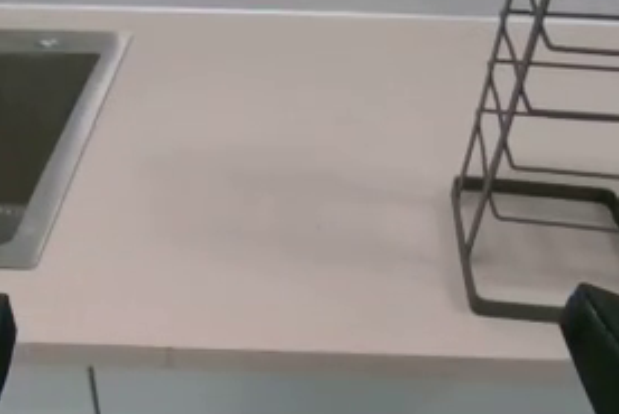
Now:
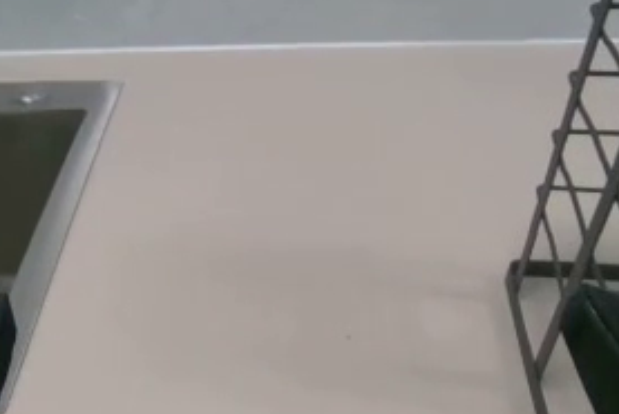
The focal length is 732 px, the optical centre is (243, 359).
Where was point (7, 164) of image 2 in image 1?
[25, 101]
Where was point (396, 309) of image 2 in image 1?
[358, 209]
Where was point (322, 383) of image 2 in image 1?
[295, 255]
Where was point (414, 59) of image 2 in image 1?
[388, 31]
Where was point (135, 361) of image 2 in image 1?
[141, 234]
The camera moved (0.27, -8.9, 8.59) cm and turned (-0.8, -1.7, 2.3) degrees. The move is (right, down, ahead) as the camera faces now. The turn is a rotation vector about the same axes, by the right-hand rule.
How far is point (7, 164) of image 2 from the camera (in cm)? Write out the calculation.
In image 1: (25, 101)
Lens distortion: small
Without the rotation = (25, 101) rotated by (0.8, 1.7, -2.3) degrees = (37, 100)
Shift in y = 100 − 164 = -64 px
Pixels from centre = 100 − 359 = -259 px
Depth = (focal length × move down − pixels from centre × move ahead) ÷ shift = (732 × (-8.9) − (-259) × 8.59) ÷ (-64) = (-6514.8 − (-2224.81)) ÷ (-64) = -4289.99 ÷ (-64) = 67.0 cm
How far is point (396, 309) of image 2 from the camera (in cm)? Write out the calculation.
In image 1: (358, 209)
Lens distortion: small
Without the rotation = (358, 209) rotated by (0.8, 1.7, -2.3) degrees = (374, 193)
Shift in y = 193 − 309 = -116 px
Pixels from centre = 193 − 359 = -166 px
Depth = (focal length × move down − pixels from centre × move ahead) ÷ shift = (732 × (-8.9) − (-166) × 8.59) ÷ (-116) = (-6514.8 − (-1425.94)) ÷ (-116) = -5088.86 ÷ (-116) = 43.9 cm
